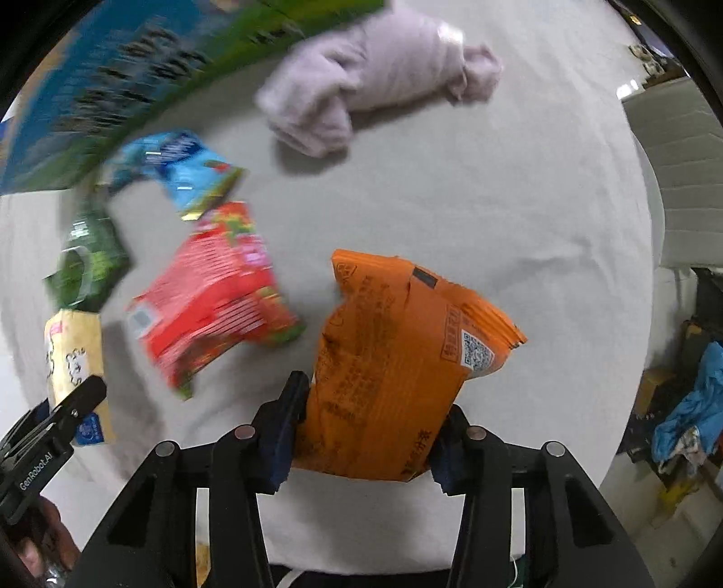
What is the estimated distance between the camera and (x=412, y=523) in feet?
0.416

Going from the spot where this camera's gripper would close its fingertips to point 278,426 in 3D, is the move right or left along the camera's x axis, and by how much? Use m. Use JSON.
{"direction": "left", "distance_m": 0.027}

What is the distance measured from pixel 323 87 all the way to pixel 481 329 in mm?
111

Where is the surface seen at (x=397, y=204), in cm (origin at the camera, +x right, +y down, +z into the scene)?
(1.4, -3.6, 9.5)

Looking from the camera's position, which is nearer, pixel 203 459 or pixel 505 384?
pixel 203 459

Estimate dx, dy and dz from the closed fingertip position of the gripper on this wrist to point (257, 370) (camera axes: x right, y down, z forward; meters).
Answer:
(-0.046, -0.008, -0.014)

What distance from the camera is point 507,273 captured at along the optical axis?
95 mm

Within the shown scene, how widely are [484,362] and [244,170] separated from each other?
0.116 m

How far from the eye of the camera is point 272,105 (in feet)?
0.298

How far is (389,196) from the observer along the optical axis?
95 mm

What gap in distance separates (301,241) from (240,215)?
1.17 inches

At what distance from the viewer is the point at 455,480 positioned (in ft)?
0.198

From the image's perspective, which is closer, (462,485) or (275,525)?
(462,485)

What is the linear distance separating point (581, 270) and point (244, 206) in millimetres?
144

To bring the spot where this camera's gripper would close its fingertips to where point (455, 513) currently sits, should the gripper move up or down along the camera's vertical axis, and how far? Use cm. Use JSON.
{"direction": "down", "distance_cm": 8.4}

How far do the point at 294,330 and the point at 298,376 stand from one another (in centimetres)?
1.9

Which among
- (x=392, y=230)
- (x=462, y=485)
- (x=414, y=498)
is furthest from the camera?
(x=414, y=498)

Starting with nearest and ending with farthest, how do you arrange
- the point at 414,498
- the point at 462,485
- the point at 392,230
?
the point at 462,485 < the point at 392,230 < the point at 414,498

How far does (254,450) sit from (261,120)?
0.408 feet

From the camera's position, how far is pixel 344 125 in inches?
3.60

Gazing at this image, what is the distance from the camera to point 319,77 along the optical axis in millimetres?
84

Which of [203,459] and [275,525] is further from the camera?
[275,525]

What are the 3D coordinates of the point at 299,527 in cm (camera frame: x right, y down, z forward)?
(-4.0, 14.6, 13.8)

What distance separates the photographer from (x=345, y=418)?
0.251ft

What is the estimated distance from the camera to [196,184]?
103mm

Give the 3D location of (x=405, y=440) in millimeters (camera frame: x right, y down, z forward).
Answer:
(13, 39, 73)

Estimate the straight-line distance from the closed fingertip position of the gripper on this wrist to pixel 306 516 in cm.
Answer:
10.1
